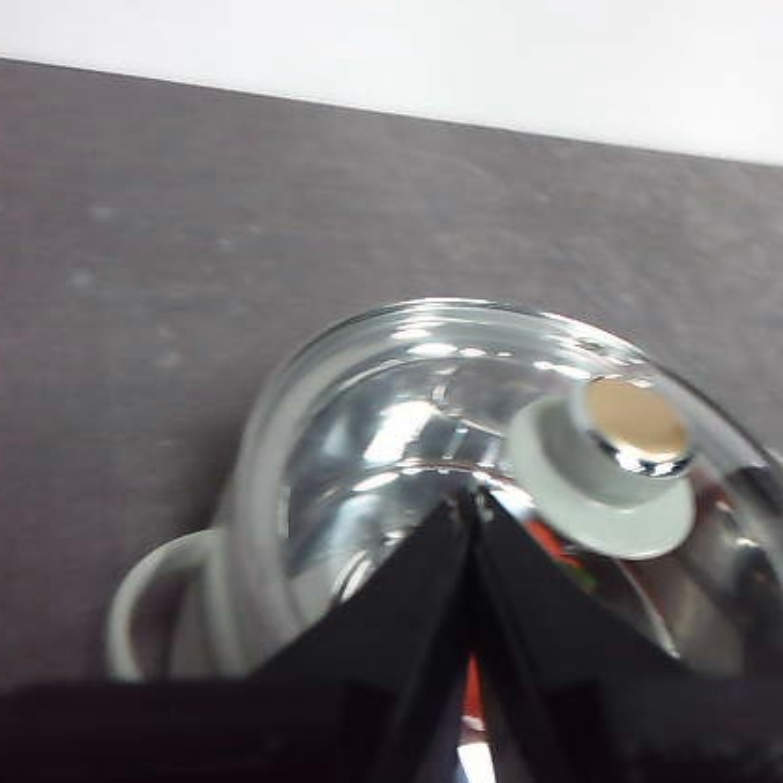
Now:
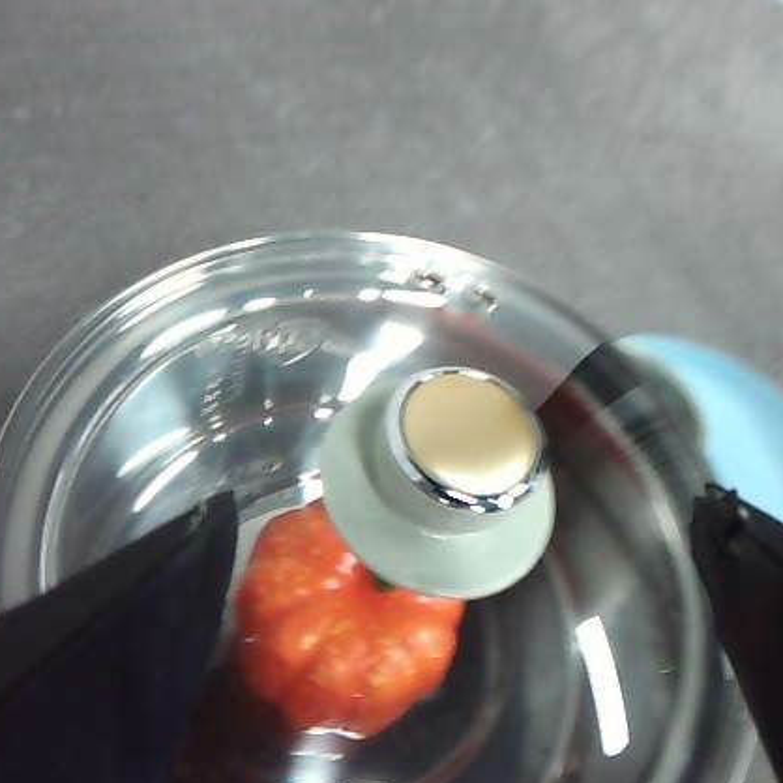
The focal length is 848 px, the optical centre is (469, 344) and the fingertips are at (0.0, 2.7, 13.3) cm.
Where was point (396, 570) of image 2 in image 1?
[568, 524]
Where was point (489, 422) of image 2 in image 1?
[651, 416]
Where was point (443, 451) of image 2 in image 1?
[615, 427]
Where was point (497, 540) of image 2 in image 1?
[644, 518]
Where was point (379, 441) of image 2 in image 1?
[560, 424]
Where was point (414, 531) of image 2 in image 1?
[583, 500]
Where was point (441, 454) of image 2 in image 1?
[613, 428]
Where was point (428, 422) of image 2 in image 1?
[604, 406]
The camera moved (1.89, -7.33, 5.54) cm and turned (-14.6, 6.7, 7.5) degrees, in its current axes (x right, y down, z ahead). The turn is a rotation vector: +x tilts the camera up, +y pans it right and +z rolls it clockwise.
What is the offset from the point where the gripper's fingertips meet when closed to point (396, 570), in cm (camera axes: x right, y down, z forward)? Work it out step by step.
Match in image 1: (568, 524)
Lens distortion: small
Without the rotation = (568, 524) rotated by (14.6, -6.7, -7.5) degrees = (475, 298)
Shift in y = 298 − 570 = -272 px
Pixels from centre = 298 − 344 = -46 px
Depth = (focal length × move down − pixels from centre × move ahead) ÷ shift = (848 × (-7.33) − (-46) × 5.54) ÷ (-272) = (-6215.84 − (-254.84)) ÷ (-272) = -5961 ÷ (-272) = 21.9 cm
Right of the camera = (x − centre x) × depth ÷ focal length = (396 − 469) × 21.9 ÷ 848 = -1.9 cm
Down from the camera = (y − centre y) × depth ÷ focal length = (570 − 344) × 21.9 ÷ 848 = 5.8 cm
From the fingertips = (right, down, depth) − fingertips = (-1.9, 5.8, 21.9) − (0.0, 2.7, 13.3) = (-1.9, 3.1, 8.6) cm
Between the fingers? no
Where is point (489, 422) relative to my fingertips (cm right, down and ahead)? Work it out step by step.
Match in image 1: (651, 416)
Lens distortion: small
Without the rotation = (651, 416) rotated by (14.6, -6.7, -7.5) degrees = (545, 181)
Shift in y = 181 − 422 = -241 px
Pixels from centre = 181 − 344 = -163 px
Depth = (focal length × move down − pixels from centre × move ahead) ÷ shift = (848 × (-7.33) − (-163) × 5.54) ÷ (-241) = (-6215.84 − (-903.02)) ÷ (-241) = -5312.82 ÷ (-241) = 22.0 cm
Right of the camera = (x − centre x) × depth ÷ focal length = (489 − 469) × 22.0 ÷ 848 = 0.5 cm
Down from the camera = (y − centre y) × depth ÷ focal length = (422 − 344) × 22.0 ÷ 848 = 2.0 cm
From the fingertips = (right, down, depth) − fingertips = (0.5, 2.0, 22.0) − (0.0, 2.7, 13.3) = (0.5, -0.7, 8.7) cm
Between the fingers? no
